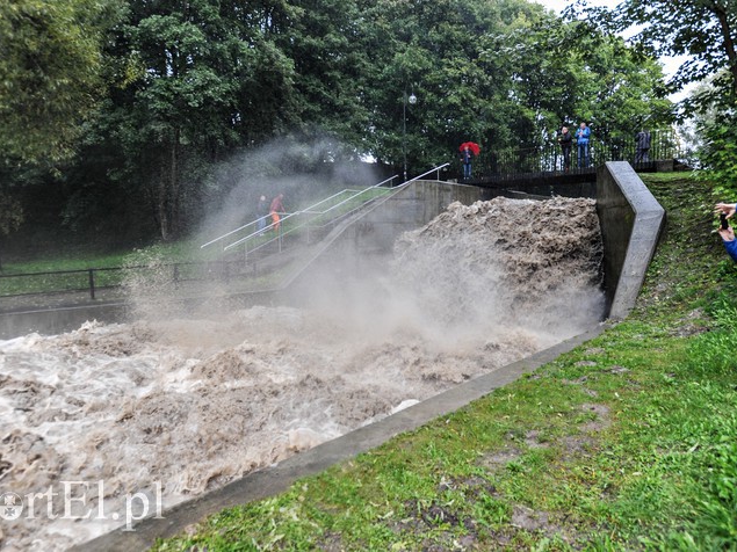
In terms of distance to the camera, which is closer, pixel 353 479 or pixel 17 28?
pixel 353 479

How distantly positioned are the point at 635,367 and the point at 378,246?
36.6 ft

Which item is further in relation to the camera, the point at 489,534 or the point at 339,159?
the point at 339,159

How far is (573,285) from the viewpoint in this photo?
10.3 metres

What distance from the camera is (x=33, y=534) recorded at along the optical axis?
12.5 ft

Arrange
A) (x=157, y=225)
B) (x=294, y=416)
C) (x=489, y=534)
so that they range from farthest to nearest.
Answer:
1. (x=157, y=225)
2. (x=294, y=416)
3. (x=489, y=534)

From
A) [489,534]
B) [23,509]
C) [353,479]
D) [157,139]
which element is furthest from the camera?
[157,139]

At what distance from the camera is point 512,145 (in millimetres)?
28372

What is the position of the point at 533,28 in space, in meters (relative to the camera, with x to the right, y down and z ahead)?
(4.26, -6.37, 11.71)

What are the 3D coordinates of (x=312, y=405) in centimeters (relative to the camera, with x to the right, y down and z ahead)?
(-77, 182, 664)

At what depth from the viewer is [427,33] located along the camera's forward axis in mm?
26662

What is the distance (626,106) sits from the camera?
27.6m

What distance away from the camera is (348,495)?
3133 mm

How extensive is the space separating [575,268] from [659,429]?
7.77 m

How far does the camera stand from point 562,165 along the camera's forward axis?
65.6 ft

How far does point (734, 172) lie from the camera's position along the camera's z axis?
7.25 metres

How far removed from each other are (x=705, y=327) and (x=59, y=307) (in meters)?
13.8

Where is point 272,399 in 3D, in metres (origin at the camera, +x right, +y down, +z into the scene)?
(-1.37, 1.78, 6.85)

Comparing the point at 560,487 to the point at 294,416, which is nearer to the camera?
the point at 560,487

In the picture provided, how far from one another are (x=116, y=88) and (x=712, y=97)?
19.8 m

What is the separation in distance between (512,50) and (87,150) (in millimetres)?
17752

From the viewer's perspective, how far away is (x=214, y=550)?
2.69m

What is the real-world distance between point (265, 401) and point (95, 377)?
10.6ft
